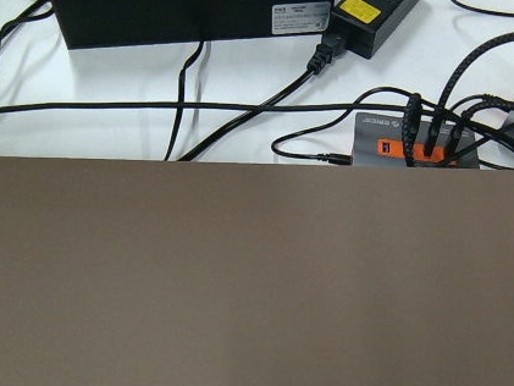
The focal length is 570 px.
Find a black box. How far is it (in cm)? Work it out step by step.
Pixel: (108, 5)
Edges: (55, 7), (330, 7)
Size in the image = 330 - 55 = 275 px
Real size: about 21.9 cm
Depth = focal length * real size / size in the image = 570 * 21.9 / 275 = 45.4 cm
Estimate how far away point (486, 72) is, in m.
0.488
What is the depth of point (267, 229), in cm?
33.1
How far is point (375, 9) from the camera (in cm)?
47.5
